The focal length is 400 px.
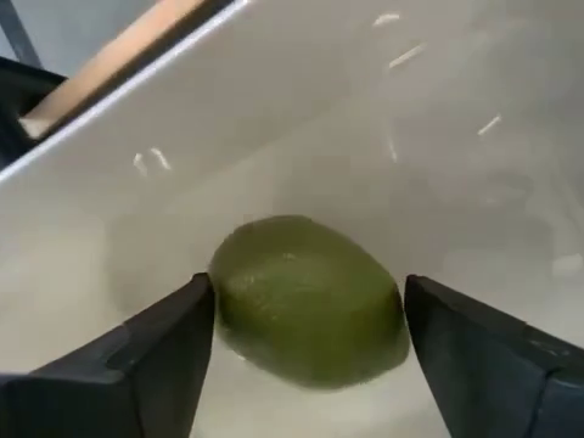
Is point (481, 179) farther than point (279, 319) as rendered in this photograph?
Yes

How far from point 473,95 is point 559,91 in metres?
0.024

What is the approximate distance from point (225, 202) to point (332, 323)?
0.072 meters

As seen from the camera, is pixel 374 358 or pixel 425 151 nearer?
pixel 374 358

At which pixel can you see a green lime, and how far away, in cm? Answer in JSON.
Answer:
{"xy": [307, 316], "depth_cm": 9.7}

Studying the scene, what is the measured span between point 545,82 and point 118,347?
0.447ft

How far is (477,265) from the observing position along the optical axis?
5.33 inches

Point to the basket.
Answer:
[248,147]

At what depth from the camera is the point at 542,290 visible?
129 mm

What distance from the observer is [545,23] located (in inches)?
4.63

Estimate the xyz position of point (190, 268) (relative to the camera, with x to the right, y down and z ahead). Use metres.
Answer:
(-0.041, 0.020, 0.158)

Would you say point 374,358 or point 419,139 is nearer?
point 374,358

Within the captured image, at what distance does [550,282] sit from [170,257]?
5.36 inches

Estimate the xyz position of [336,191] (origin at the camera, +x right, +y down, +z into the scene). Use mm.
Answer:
(16, -10, 142)

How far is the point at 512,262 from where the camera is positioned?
130 millimetres

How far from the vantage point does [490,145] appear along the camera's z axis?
128 millimetres

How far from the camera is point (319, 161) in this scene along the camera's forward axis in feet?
0.464

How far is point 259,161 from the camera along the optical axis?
14.6cm

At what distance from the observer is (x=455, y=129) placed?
0.130m
